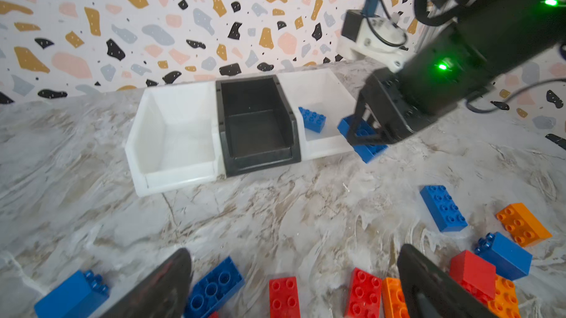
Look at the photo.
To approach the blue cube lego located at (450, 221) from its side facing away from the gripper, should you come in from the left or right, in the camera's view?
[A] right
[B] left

A

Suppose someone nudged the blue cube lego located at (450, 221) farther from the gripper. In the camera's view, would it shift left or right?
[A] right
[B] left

A

